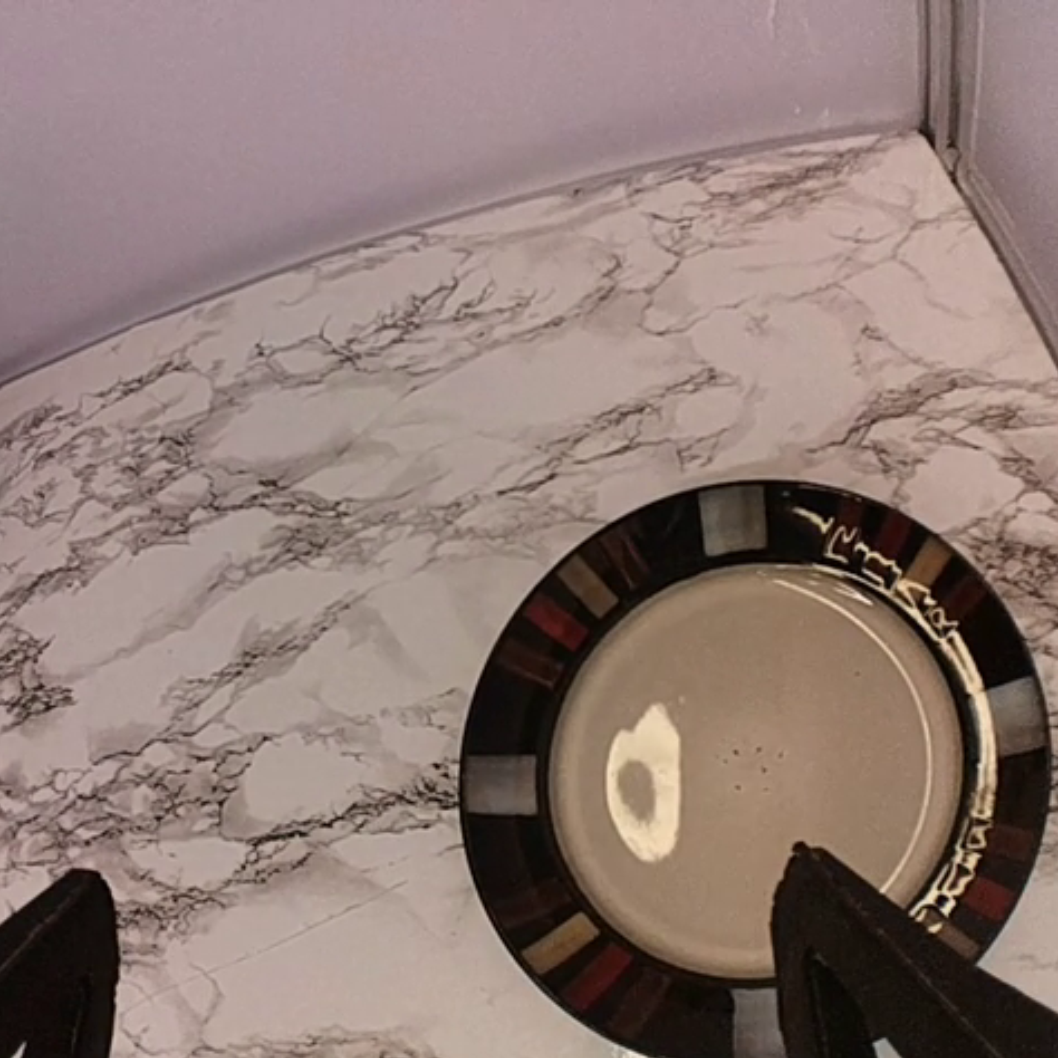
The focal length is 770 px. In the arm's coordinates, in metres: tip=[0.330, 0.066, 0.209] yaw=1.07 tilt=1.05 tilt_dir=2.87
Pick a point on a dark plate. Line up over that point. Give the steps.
Dark plate: at (670, 1014)
Spot straight below the gripper: (632, 930)
Offset right in the picture ≈ 0.012 m
Offset up in the picture ≈ -0.032 m
Picture right, in the arm's axes = (cos(yaw), sin(yaw)) = (cos(1.07), sin(1.07)) = (0.480, 0.877)
Picture up, in the arm's axes = (-sin(yaw), cos(yaw)) = (-0.877, 0.480)
Move = offset right · picture right + offset up · picture up = 0.012 · (0.480, 0.877) + (-0.032) · (-0.877, 0.480) = (0.034, -0.005) m
Goal = tip + move = (0.330, 0.066) + (0.034, -0.005) = (0.364, 0.061) m
Length of the move = √(0.034² + (-0.005)²) = 0.034 m
Lined up before moving (within 0.02 m)? 0.034 ≥ 0.02, so no
